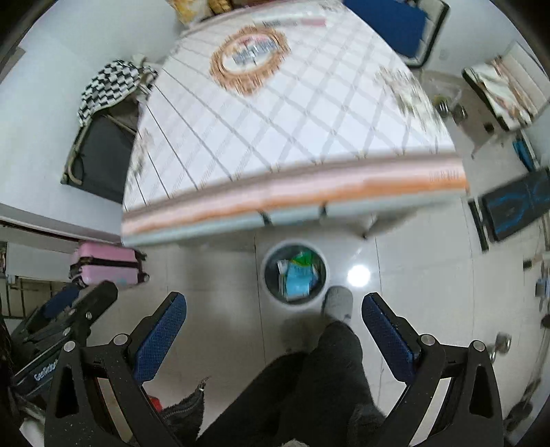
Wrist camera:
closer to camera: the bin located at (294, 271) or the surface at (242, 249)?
bin located at (294, 271)

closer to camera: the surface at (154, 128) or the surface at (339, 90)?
surface at (339, 90)

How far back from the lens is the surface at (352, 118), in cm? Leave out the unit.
30.8

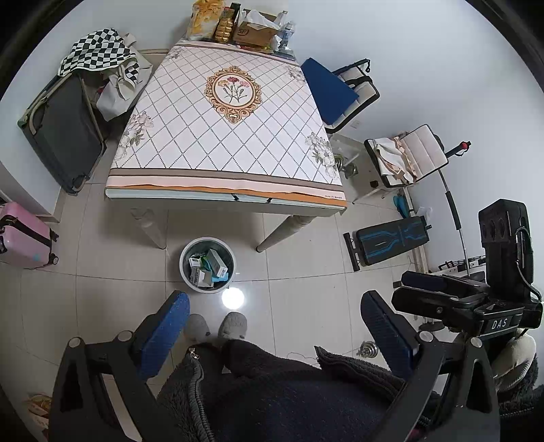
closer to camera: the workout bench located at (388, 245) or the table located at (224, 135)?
table

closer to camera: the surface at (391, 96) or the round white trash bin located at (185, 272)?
round white trash bin located at (185, 272)

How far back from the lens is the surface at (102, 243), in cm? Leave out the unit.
90.3

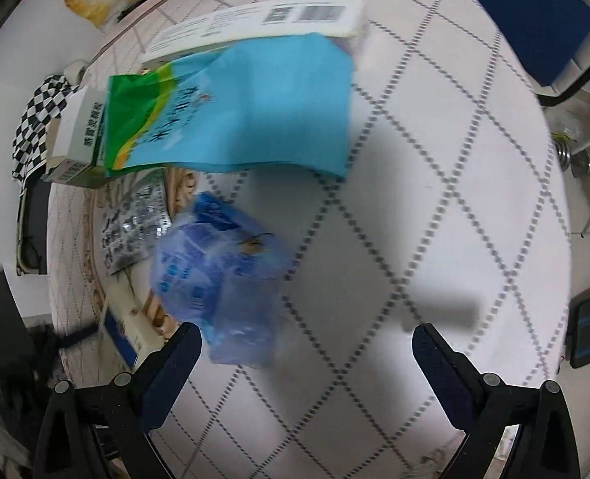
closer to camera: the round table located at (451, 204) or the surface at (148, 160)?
round table located at (451, 204)

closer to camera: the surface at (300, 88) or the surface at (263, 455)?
surface at (300, 88)

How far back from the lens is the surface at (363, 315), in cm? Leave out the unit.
13.6

